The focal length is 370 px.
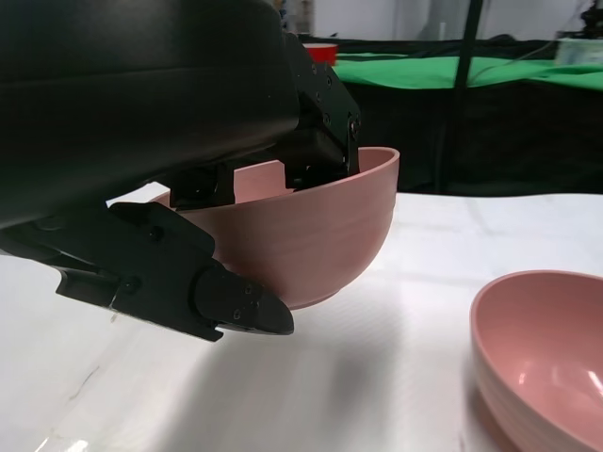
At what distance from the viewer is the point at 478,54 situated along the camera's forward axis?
37.86 inches

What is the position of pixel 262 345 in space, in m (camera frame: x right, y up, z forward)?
(-0.028, -0.076, 0.238)

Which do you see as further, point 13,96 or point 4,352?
point 4,352

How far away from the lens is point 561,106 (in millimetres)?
679

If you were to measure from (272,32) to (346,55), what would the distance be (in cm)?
88.3

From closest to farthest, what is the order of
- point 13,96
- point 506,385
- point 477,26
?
point 13,96 < point 506,385 < point 477,26

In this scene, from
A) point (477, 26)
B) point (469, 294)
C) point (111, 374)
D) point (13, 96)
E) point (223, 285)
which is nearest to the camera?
point (13, 96)

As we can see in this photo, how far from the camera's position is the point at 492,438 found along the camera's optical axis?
0.611 feet

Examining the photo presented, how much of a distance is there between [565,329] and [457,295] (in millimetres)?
89

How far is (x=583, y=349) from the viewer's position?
0.203m

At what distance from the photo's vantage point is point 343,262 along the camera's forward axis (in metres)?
0.137

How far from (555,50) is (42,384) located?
110.3 centimetres

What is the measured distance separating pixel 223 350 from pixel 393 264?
168 mm

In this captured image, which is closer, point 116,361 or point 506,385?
point 506,385

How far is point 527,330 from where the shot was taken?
210 millimetres

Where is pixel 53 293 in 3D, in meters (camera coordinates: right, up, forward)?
(-0.187, -0.050, 0.273)

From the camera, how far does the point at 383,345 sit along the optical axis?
243mm

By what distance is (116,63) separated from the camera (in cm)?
6.0

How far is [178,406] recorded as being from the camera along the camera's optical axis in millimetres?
194

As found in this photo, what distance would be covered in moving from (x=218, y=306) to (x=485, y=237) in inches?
13.23

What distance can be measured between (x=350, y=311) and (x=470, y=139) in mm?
606

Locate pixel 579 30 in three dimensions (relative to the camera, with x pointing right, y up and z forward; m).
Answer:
(0.744, 0.533, 1.008)

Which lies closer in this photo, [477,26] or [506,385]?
[506,385]
